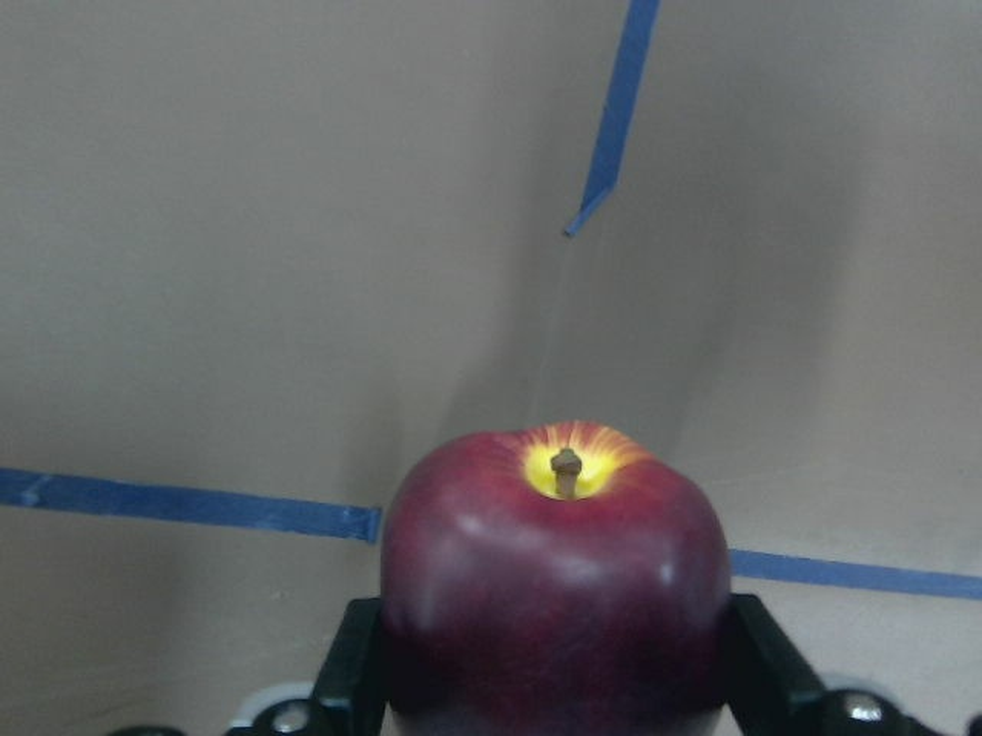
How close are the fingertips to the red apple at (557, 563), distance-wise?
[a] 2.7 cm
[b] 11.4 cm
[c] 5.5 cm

[a] 2.7 cm

